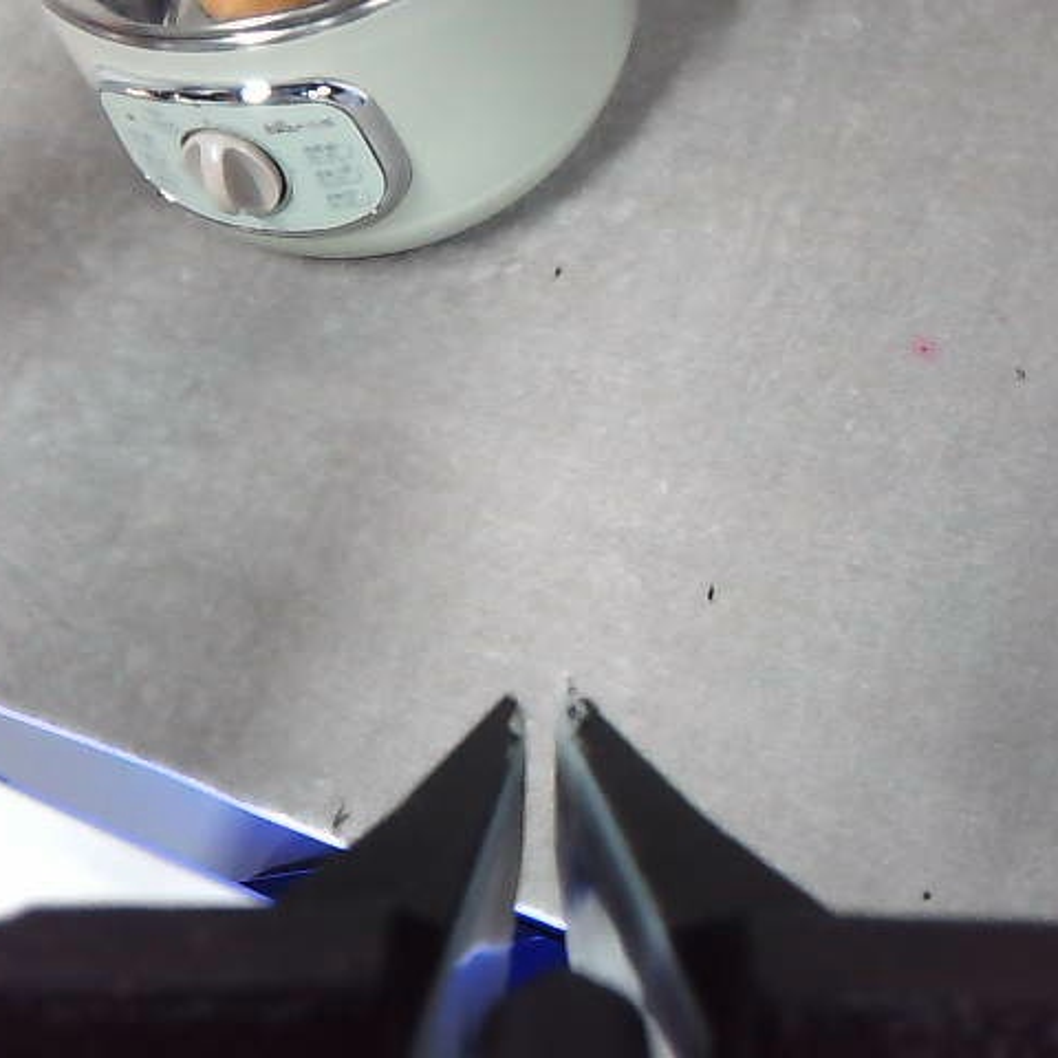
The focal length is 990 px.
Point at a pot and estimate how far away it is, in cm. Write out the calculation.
Pixel: (490, 111)
Edges: (113, 130), (589, 130)
Size in the image = 589 - 113 = 476 px
Physical size ≈ 19.3 cm
Depth = focal length · physical size / size in the image = 990 · 19.3 / 476 = 40.1 cm
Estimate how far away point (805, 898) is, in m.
0.09
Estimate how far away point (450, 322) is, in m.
0.44
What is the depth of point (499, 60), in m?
0.37
